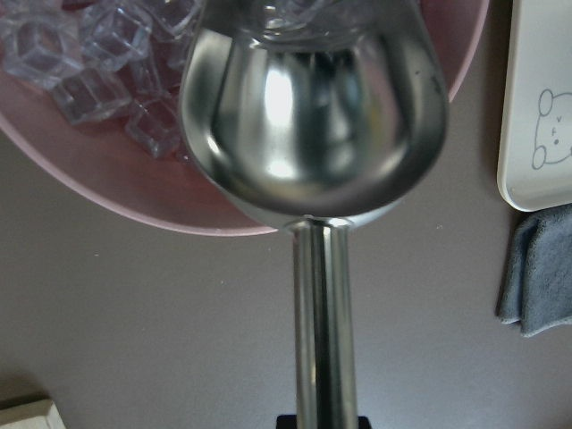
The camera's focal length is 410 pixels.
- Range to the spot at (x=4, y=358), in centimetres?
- approximately 27 cm
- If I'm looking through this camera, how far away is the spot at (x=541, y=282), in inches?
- approximately 14 in
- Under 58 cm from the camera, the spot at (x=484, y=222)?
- yep
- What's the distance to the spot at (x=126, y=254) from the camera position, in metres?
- approximately 0.27 m
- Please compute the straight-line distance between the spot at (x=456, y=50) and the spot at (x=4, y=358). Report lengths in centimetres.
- approximately 33 cm
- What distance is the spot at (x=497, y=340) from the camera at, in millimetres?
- approximately 379 mm
